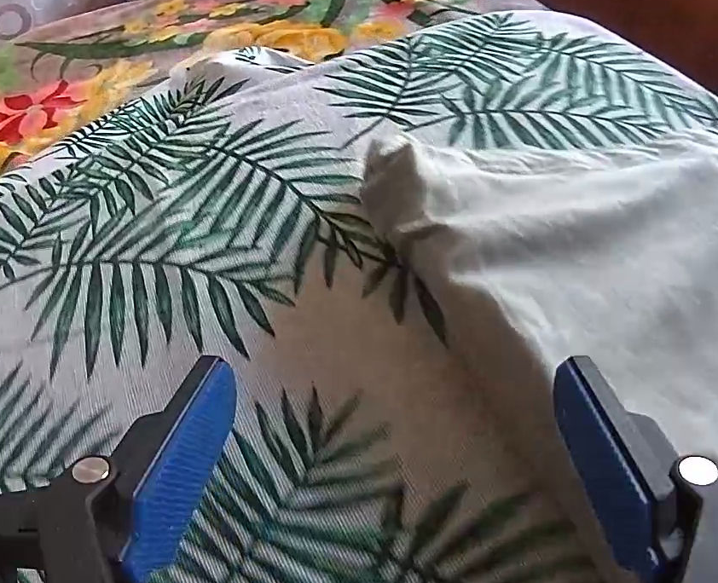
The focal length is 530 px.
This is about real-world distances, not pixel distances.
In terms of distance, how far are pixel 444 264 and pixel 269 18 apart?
94.5 centimetres

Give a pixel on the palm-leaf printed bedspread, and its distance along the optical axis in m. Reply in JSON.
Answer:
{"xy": [202, 257], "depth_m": 0.209}

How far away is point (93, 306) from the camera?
199 millimetres

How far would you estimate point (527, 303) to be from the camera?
0.15 meters

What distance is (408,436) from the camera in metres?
0.16

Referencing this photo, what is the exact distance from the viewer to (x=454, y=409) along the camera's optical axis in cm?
16.2

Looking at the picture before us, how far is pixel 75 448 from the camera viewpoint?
162 millimetres

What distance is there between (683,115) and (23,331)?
0.35 metres

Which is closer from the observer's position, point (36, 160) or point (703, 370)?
point (703, 370)

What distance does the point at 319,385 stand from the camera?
0.17m

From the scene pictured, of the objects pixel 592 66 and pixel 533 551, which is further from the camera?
pixel 592 66

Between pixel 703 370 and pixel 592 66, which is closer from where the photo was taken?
pixel 703 370

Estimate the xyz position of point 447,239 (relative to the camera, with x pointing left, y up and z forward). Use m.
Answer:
(-0.028, 0.016, 0.163)

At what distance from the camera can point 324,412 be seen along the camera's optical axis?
0.17m

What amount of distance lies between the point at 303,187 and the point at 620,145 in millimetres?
153

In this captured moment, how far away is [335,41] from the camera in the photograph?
2.717 ft

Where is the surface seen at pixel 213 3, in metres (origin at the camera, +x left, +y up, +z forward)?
(0.329, 0.617, 1.000)

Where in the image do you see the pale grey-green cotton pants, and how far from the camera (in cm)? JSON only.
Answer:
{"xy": [680, 274], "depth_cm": 15.9}

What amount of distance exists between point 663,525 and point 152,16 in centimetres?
123.5
